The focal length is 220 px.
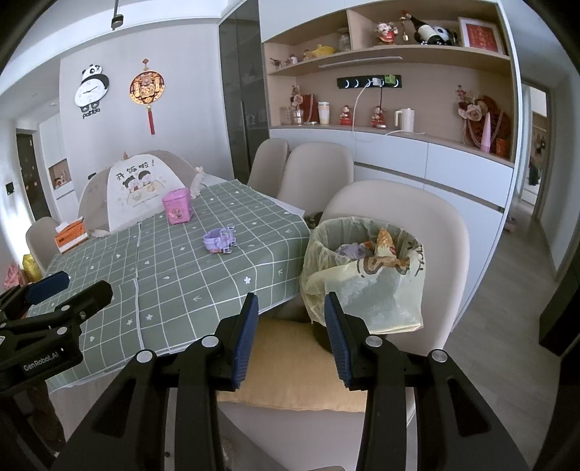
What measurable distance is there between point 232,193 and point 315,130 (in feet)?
2.586

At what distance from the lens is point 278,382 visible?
0.430 metres

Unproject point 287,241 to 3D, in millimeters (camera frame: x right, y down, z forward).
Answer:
(-8, -5, 509)

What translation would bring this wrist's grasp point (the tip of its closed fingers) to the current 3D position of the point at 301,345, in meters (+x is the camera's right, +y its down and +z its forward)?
(0.024, 0.207, 0.367)

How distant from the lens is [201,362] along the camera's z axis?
6.5 centimetres

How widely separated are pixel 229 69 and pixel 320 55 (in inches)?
44.69

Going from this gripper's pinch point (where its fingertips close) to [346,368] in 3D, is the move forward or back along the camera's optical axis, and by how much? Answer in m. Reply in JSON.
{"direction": "back", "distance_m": 0.058}

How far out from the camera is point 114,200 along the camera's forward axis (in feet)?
2.078

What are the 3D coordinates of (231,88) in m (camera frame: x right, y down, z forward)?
(-0.599, -1.552, 1.816)

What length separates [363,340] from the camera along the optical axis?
78 millimetres

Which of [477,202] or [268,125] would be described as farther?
[268,125]

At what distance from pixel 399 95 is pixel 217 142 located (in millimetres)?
1909

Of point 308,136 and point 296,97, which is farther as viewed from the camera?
point 296,97

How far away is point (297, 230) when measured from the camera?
547 millimetres

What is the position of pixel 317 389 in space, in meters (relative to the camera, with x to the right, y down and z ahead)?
(0.058, 0.321, 0.415)

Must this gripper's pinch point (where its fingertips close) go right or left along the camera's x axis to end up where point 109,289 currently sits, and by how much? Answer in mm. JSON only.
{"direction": "left", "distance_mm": 136}

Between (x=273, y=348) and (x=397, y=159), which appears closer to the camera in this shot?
(x=273, y=348)

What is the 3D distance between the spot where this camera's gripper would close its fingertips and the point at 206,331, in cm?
27.1

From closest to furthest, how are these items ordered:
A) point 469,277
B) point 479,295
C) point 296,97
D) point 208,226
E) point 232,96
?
point 208,226 < point 469,277 < point 479,295 < point 296,97 < point 232,96

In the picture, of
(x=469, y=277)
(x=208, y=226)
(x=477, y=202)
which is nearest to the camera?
(x=208, y=226)

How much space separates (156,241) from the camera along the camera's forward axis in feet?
1.788

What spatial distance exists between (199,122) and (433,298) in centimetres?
246.5

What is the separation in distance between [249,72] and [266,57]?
0.878ft

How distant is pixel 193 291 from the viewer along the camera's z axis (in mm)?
379

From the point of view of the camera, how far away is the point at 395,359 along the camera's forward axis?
0.215 feet

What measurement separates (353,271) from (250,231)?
1.015ft

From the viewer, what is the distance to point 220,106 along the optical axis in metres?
2.037
